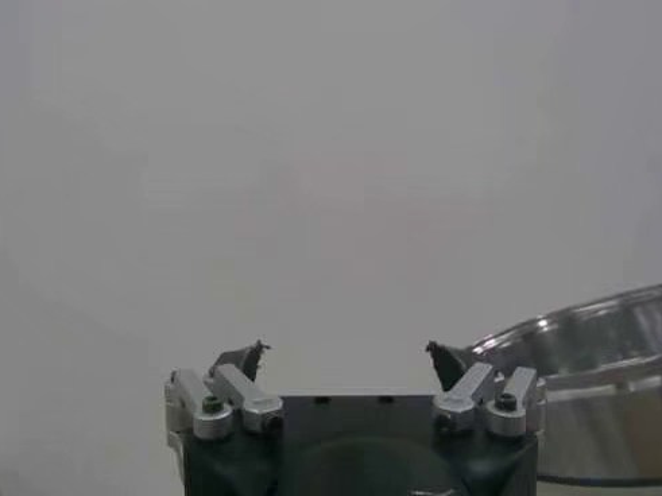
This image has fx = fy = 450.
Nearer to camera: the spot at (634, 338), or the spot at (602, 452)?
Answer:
spot at (602, 452)
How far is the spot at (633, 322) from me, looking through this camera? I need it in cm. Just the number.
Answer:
49.9
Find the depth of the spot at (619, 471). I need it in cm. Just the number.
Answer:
27.3
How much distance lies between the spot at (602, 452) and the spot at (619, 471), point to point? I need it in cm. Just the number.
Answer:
1.4
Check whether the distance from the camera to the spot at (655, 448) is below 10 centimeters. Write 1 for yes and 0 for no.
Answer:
0
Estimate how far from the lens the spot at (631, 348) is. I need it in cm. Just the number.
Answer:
49.5
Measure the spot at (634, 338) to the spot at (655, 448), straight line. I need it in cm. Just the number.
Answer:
27.2
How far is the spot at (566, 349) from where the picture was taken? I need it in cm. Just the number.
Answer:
50.8
